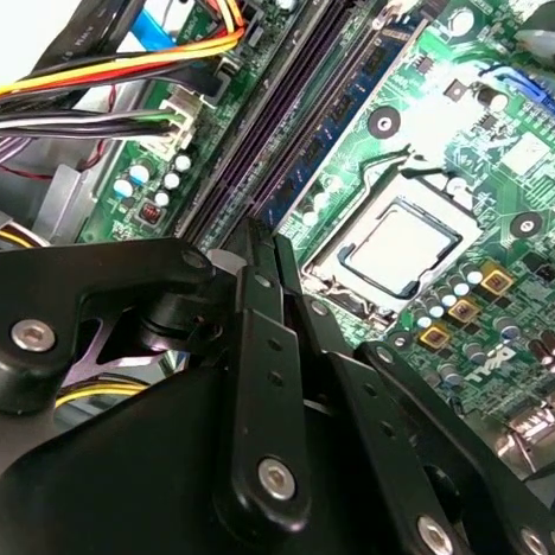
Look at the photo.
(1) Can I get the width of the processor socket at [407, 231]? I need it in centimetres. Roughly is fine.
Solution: 6 centimetres
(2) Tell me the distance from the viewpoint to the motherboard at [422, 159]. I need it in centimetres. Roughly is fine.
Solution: 18 centimetres
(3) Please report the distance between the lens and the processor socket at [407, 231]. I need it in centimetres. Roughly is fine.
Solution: 19 centimetres
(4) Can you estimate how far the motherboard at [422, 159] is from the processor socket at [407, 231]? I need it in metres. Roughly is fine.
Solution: 0.03 metres
